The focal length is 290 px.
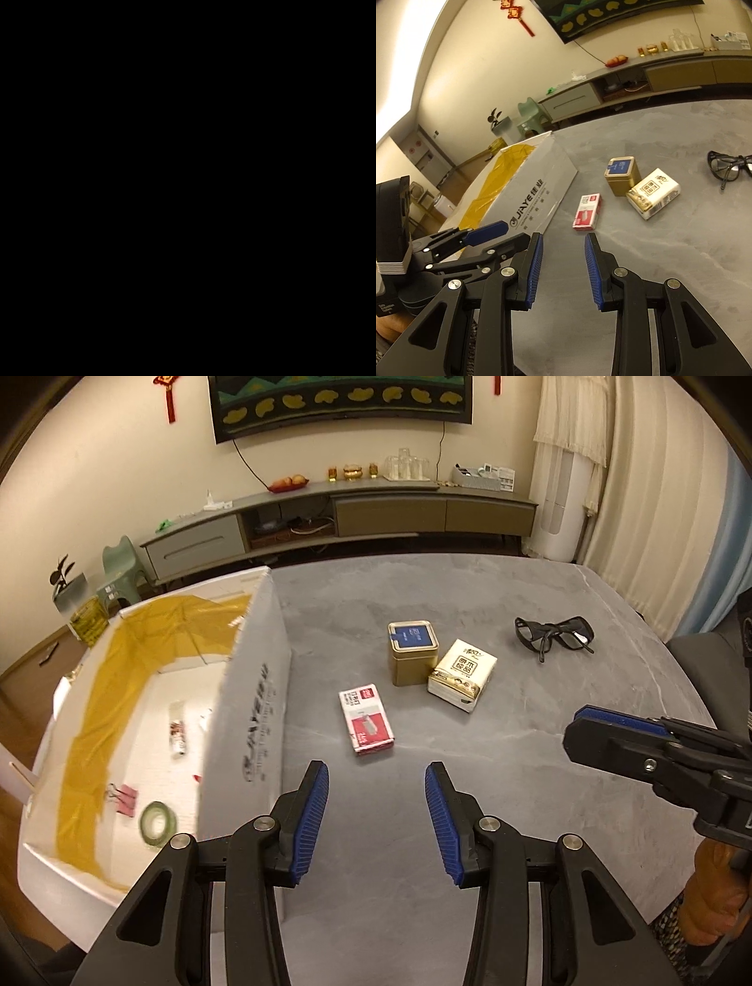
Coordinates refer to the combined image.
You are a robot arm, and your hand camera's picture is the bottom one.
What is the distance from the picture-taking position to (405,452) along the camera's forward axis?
1.160 metres

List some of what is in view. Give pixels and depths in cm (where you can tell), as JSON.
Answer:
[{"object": "gold tin", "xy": [412, 653], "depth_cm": 27.7}, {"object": "white-and-gold tissue pack", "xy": [463, 675], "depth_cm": 28.3}, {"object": "white cardboard box", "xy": [256, 705], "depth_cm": 20.2}, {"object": "small blurred packet", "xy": [178, 733], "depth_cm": 26.5}, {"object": "pink binder clip", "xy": [123, 799]}, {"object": "living-room sideboard", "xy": [377, 513], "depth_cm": 122.6}]

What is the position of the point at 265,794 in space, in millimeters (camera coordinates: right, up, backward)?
(-80, -74, -192)

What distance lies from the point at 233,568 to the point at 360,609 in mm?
1522

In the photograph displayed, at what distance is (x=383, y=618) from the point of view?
38.9 cm

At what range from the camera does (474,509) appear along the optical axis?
4.089 ft

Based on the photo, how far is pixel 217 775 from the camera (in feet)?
0.428

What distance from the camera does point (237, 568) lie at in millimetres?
1502

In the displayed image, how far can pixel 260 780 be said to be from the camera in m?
0.187

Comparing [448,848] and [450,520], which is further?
[450,520]

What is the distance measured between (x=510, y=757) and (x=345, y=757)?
155 mm

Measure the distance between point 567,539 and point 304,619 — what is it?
1820 millimetres

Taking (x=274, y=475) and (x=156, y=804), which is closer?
(x=156, y=804)

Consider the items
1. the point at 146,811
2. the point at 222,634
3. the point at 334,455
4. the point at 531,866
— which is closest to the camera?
the point at 531,866

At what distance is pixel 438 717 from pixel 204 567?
5.206 feet

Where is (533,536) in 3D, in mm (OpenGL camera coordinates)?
(986, 987, -1414)

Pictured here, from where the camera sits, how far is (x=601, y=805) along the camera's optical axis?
0.673 feet

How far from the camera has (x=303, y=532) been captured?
1303 mm
